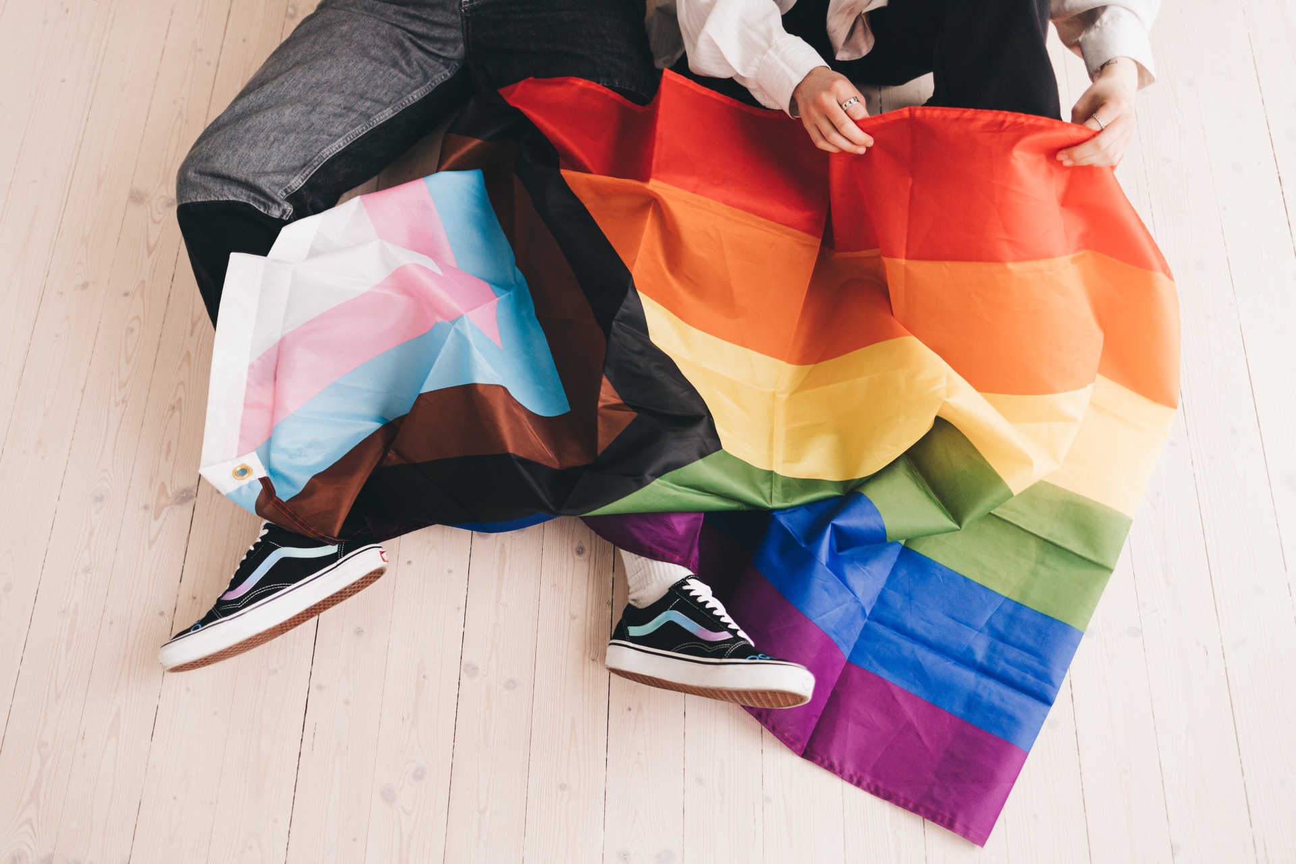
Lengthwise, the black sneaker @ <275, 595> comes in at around 11 in.
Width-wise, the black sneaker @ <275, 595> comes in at 4 in.
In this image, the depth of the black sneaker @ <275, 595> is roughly 39 in.
